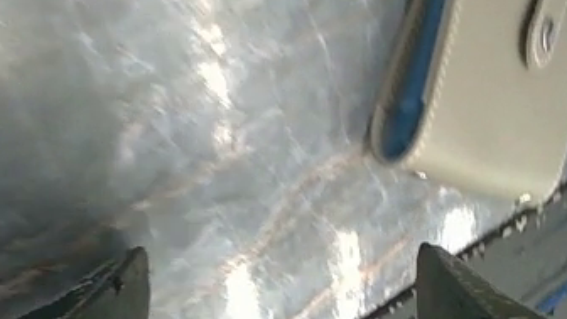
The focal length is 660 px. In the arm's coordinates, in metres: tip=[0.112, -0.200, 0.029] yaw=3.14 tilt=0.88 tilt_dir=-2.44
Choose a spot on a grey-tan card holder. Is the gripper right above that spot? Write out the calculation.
Grey-tan card holder: pixel (478, 102)
Where the gripper would land: (213, 233)
Gap right in the picture: about 0.087 m
Gap up in the picture: about 0.023 m
Picture right, in the arm's axes = (cos(yaw), sin(yaw)) = (cos(3.14), sin(3.14)) = (-1.000, 0.002)
Picture up, in the arm's axes = (-sin(yaw), cos(yaw)) = (-0.002, -1.000)
Move = gap right * picture right + gap up * picture up = 0.087 * (-1.000, 0.002) + 0.023 * (-0.002, -1.000) = (-0.087, -0.023) m
Target = tip + move = (0.112, -0.200) + (-0.087, -0.023) = (0.025, -0.223) m
Length of the move = sqrt((-0.087)^2 + (-0.023)^2) = 0.090 m
Lined up (within 0.02 m)? 0.090 >= 0.02, so no
